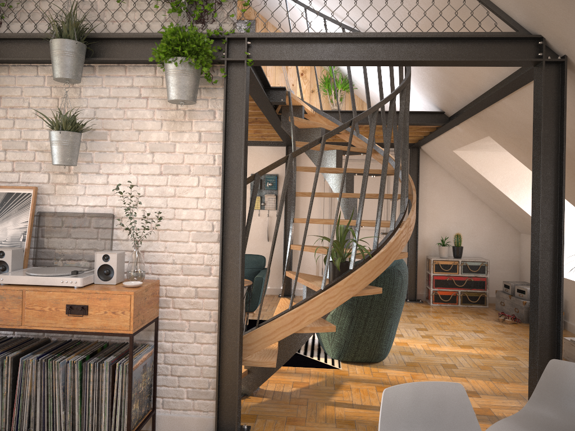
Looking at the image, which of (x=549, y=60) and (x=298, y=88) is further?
(x=298, y=88)

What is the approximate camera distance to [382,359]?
4.61m

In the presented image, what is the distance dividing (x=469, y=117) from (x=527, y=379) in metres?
2.44

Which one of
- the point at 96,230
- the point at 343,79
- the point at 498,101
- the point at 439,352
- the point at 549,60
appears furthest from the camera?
the point at 343,79

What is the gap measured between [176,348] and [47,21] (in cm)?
230

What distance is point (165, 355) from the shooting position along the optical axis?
3.19 metres

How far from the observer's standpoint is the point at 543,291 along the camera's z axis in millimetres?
2973

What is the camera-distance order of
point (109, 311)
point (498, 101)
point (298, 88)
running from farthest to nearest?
point (298, 88) → point (498, 101) → point (109, 311)

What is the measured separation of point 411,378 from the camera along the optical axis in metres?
4.23

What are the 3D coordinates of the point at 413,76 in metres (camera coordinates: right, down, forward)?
(1.30, -1.23, 5.16)

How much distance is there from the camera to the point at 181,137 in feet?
10.5

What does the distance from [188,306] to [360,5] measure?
312 cm

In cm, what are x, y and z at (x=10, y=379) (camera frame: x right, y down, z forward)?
(-156, 105, 281)

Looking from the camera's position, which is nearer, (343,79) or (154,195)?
(154,195)

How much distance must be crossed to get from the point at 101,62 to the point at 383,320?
3143mm

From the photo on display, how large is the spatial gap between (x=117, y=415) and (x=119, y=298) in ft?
2.12

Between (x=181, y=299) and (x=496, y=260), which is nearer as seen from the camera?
(x=181, y=299)

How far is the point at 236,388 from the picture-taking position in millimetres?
3107

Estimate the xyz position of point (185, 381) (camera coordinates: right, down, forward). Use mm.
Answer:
(-650, 1197, 3173)

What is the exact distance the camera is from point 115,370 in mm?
2815

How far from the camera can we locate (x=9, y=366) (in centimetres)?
280

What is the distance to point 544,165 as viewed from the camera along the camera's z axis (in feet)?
9.79

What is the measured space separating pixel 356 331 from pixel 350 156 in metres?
3.80
